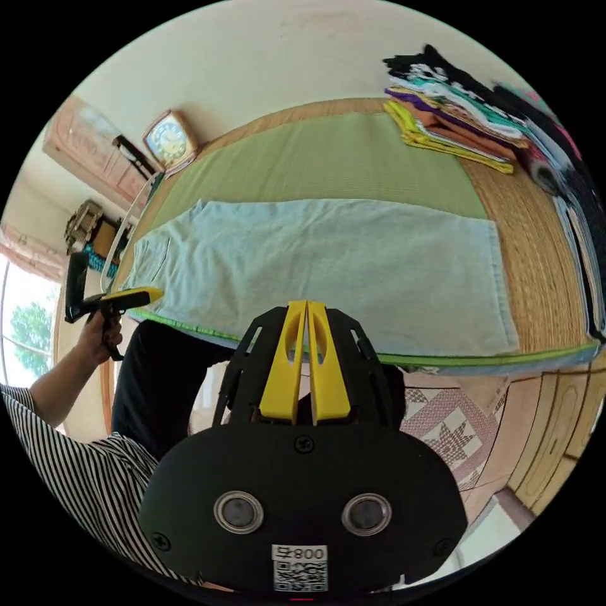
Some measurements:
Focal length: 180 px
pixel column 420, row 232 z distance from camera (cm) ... 23.4
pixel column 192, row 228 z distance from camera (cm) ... 41.6
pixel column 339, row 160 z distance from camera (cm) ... 33.0
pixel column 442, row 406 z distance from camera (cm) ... 66.8
